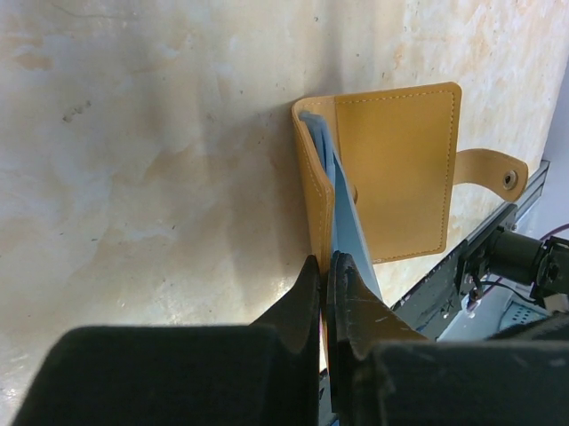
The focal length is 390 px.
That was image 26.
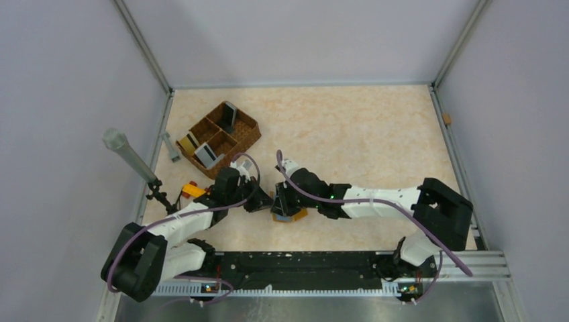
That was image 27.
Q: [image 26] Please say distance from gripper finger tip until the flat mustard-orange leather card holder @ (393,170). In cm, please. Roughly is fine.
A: 8 cm
